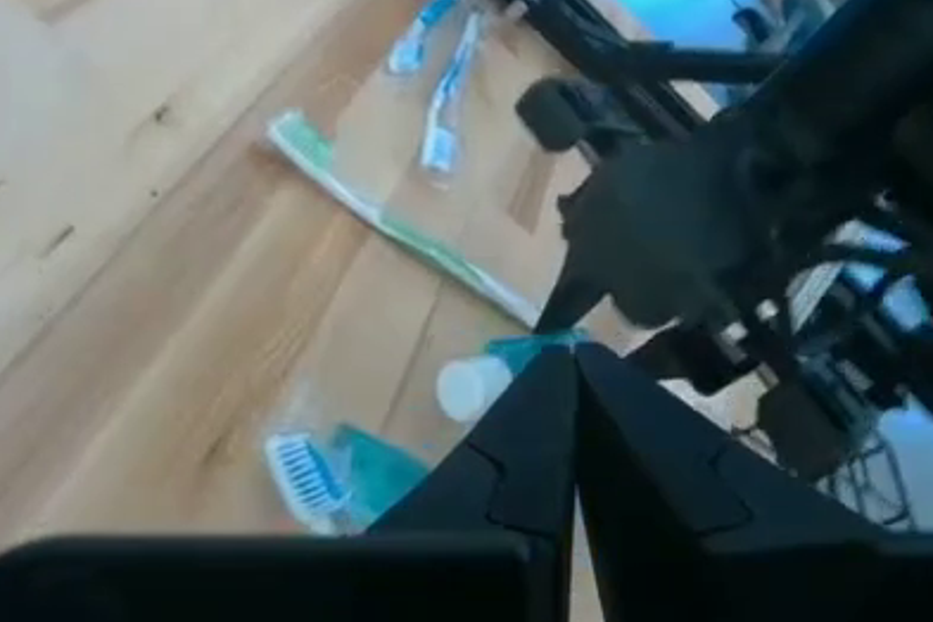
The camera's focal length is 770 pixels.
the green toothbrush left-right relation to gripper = left
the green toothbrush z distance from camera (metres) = 0.379
